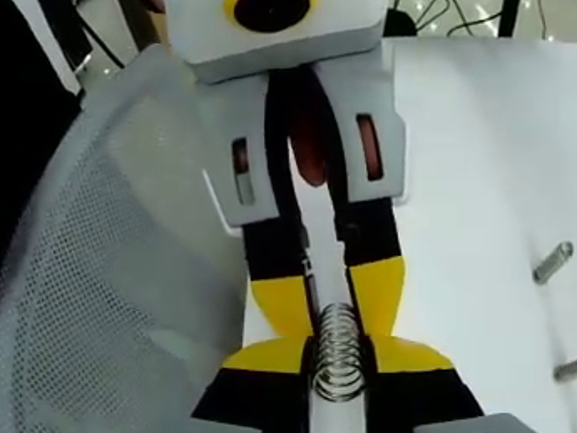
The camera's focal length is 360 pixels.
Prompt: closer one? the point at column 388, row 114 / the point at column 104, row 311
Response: point at column 388, row 114

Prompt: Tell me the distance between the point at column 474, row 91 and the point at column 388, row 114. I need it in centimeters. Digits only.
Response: 36.8

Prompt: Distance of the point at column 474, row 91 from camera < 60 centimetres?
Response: Yes

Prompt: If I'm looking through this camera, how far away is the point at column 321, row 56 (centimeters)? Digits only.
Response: 12.3

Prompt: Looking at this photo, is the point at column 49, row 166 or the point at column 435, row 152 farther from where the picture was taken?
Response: point at column 435, row 152

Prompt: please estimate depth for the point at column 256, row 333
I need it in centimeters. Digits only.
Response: 29.0

